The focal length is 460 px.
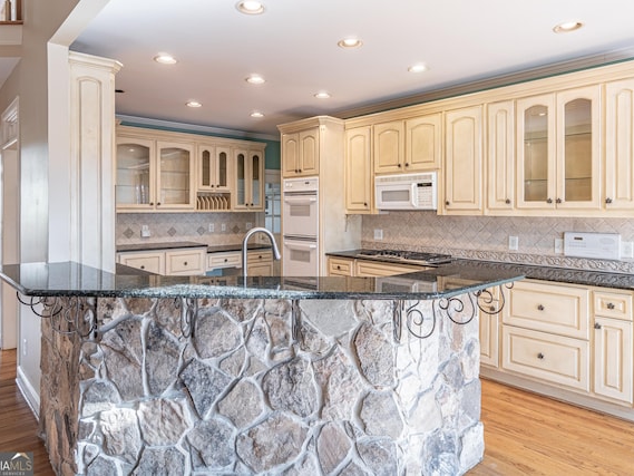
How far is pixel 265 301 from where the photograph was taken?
1982mm

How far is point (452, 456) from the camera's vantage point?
2.30 m

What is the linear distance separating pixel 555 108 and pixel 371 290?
2.66 metres

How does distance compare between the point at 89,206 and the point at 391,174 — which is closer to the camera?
the point at 89,206

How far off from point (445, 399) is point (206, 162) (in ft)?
15.3

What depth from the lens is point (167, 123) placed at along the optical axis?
5855 millimetres

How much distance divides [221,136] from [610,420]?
17.7 ft

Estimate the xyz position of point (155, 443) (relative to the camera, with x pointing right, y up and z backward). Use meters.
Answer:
(-0.71, -0.90, -2.01)

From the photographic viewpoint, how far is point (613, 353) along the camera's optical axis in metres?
3.13

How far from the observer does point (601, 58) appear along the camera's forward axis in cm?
345

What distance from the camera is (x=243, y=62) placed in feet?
11.8

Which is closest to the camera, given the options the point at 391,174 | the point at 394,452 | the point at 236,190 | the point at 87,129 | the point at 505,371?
the point at 394,452

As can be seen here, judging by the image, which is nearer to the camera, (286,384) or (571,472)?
(286,384)

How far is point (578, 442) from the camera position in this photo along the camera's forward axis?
284 centimetres

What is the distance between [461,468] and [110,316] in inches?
76.1

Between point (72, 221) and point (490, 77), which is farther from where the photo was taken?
point (490, 77)

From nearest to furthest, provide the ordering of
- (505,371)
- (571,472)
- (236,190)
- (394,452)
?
1. (394,452)
2. (571,472)
3. (505,371)
4. (236,190)

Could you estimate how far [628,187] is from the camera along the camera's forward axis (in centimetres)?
316

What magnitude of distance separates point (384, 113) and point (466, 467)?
339 cm

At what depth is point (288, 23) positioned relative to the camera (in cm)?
288

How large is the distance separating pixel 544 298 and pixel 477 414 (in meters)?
1.35

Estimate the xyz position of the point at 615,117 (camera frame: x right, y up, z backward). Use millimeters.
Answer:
(2113, 851, -3227)

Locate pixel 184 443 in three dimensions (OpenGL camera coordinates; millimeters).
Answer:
(-581, -899, -2006)
